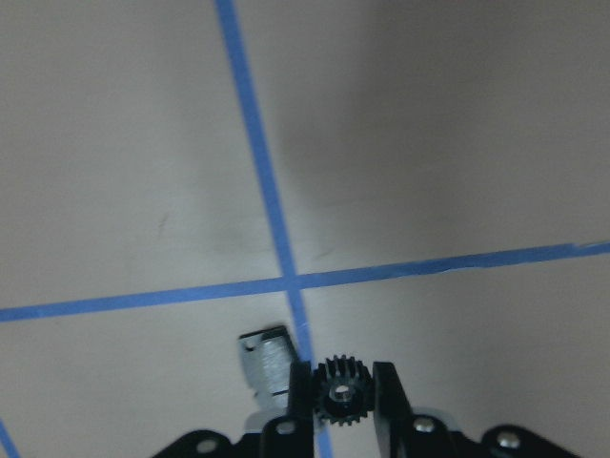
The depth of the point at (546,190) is 0.258 meters.
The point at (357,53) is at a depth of 0.235 meters.
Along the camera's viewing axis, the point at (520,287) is 0.280 meters out.
